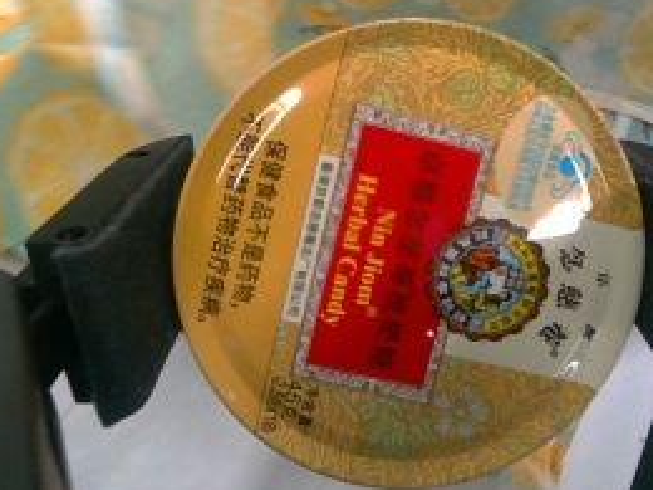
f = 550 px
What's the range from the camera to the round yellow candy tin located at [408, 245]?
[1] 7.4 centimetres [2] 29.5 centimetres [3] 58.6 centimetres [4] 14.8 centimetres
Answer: [1]
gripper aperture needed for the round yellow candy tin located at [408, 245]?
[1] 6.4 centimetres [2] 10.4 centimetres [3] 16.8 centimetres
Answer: [1]
